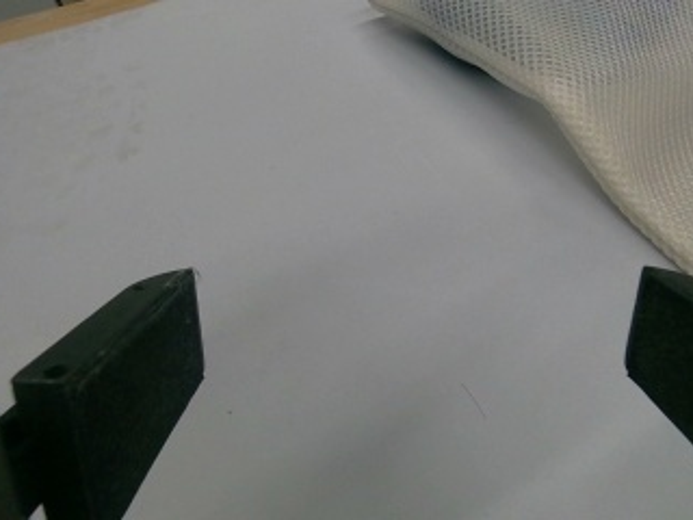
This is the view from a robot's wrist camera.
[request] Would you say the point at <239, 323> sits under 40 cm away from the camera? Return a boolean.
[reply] True
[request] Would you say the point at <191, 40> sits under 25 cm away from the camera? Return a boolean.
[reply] False
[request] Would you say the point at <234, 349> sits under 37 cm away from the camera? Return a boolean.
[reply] True
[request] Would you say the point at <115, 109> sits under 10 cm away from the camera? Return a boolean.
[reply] False
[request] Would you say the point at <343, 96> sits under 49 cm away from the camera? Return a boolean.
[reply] True
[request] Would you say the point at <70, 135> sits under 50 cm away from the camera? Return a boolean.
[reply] True
